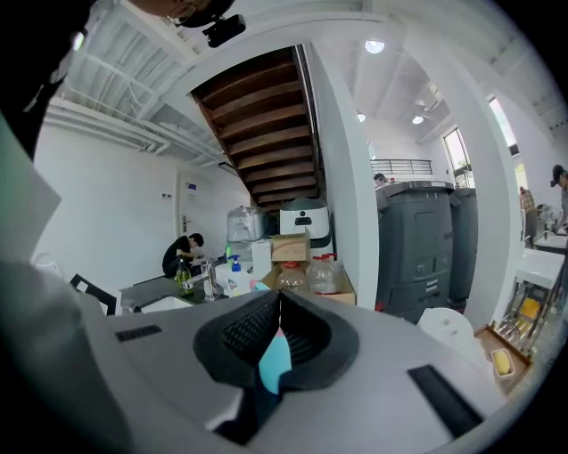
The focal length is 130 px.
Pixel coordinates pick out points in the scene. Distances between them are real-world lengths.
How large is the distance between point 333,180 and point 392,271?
36.28 inches

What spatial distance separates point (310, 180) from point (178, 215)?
2.537 metres

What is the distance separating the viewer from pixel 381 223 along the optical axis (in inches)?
28.05

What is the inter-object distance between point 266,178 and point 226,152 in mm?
740

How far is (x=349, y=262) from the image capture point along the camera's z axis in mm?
784

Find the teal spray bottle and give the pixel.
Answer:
(275,364)

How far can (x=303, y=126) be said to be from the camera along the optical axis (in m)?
1.442

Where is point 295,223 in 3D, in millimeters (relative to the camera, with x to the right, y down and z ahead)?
(113, -31, 1309)

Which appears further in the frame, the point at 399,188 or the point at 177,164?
the point at 177,164

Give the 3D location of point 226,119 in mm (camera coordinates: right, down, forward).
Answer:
(-730, -1365, 1358)

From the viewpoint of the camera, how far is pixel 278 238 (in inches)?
46.48

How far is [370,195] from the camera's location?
53.2cm

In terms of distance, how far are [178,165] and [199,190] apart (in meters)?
0.708

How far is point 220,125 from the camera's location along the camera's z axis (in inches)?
57.19

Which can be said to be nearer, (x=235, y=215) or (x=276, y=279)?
(x=276, y=279)

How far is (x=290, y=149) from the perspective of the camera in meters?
1.736

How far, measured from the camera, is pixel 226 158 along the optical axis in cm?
261.7

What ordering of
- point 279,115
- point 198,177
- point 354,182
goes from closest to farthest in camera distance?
point 354,182, point 279,115, point 198,177
